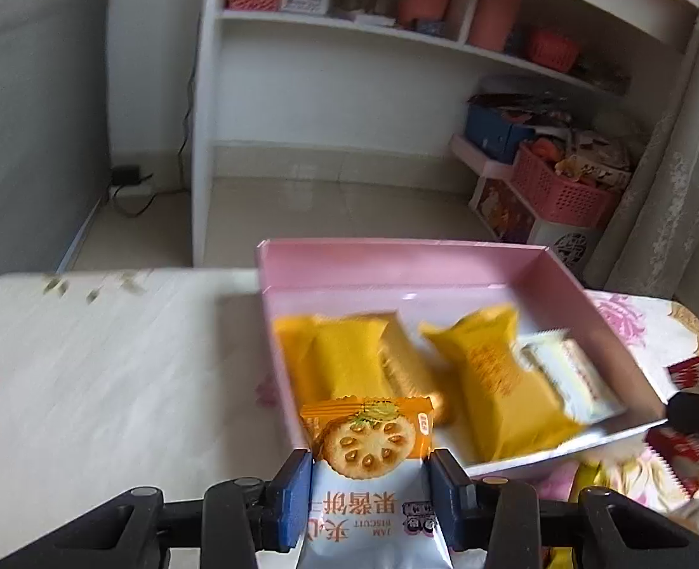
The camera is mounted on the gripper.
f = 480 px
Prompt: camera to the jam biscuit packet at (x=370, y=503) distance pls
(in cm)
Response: 12.5 centimetres

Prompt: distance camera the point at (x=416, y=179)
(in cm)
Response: 126.6 centimetres

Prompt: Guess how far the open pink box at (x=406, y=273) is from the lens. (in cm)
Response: 37.4 centimetres

